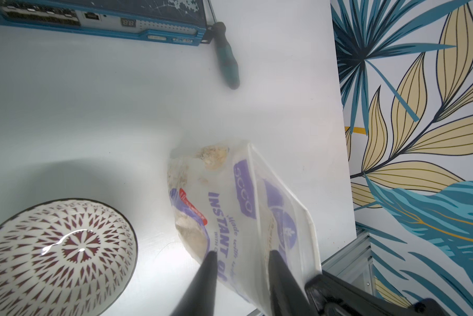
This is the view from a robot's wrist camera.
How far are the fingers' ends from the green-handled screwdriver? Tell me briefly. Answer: roughly 27.2 centimetres
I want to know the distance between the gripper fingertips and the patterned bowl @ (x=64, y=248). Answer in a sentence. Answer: That's about 22.3 centimetres.
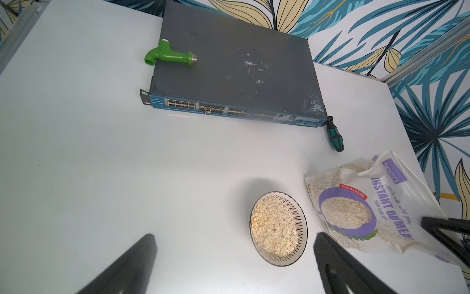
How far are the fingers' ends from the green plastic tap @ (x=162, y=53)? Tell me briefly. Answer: roughly 37.6 centimetres
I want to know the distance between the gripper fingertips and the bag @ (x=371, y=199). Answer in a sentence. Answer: That's about 29.1 centimetres.
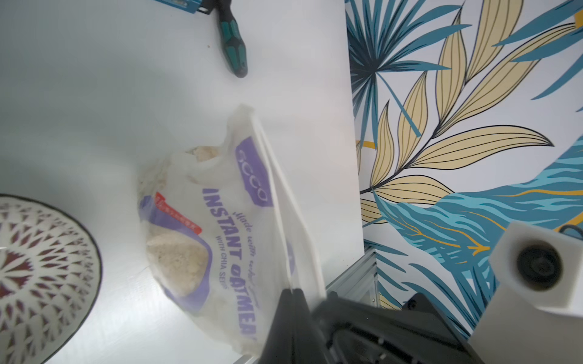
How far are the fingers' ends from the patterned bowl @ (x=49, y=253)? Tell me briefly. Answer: roughly 20.4 centimetres
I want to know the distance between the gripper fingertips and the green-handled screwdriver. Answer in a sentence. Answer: That's about 29.3 centimetres.
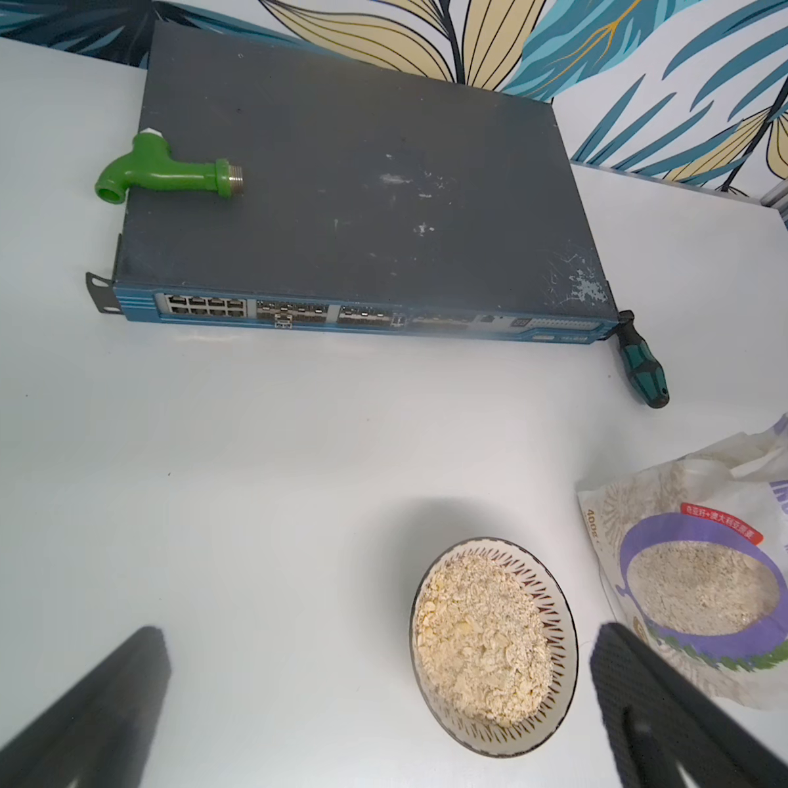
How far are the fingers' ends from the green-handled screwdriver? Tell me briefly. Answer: roughly 43.9 centimetres
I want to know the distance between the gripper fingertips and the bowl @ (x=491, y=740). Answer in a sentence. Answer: That's about 23.2 centimetres.
